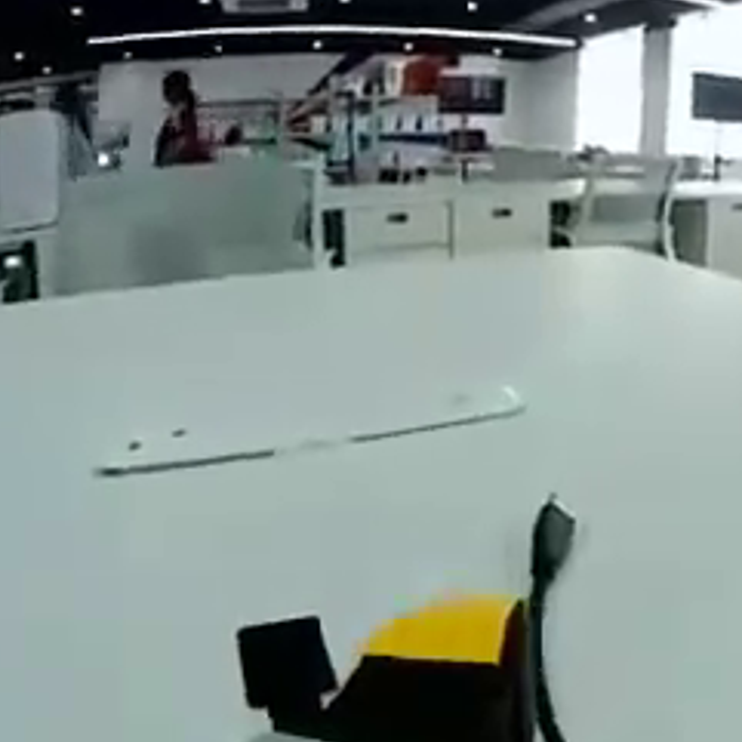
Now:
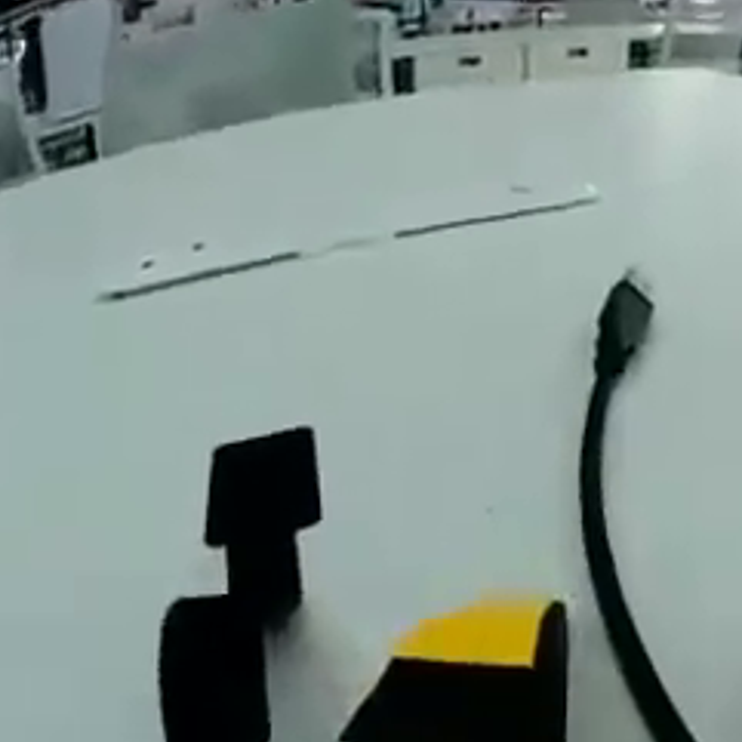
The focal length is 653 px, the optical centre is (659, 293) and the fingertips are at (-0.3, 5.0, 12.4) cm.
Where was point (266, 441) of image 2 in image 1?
[283, 626]
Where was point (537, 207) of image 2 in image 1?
[473, 416]
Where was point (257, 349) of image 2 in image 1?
[252, 544]
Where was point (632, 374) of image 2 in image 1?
[561, 577]
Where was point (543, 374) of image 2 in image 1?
[484, 577]
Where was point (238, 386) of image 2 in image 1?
[233, 580]
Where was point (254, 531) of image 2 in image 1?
[287, 697]
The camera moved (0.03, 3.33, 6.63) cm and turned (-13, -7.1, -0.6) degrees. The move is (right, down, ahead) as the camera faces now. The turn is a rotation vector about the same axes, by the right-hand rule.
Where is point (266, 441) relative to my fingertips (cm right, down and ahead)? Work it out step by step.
Same point in image 1: (283, 626)
Lens distortion: too large to triangulate
Estimated depth ≈ 16.8 cm
Right of the camera ≈ -11.9 cm
Down from the camera ≈ 4.5 cm
Offset = (right, down, depth) − fingertips = (-11.9, 4.5, 16.8) − (-0.3, 5.0, 12.4) = (-11.6, -0.5, 4.4) cm
Between the fingers? no
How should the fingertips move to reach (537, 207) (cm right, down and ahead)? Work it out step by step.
Same point in image 1: (473, 416)
Lens distortion: too large to triangulate
Estimated depth ≈ 36.4 cm
Right of the camera ≈ -7.0 cm
Down from the camera ≈ -4.9 cm
Offset = (right, down, depth) − fingertips = (-7.0, -4.9, 36.4) − (-0.3, 5.0, 12.4) = (-6.7, -9.9, 24.0) cm
Between the fingers? no
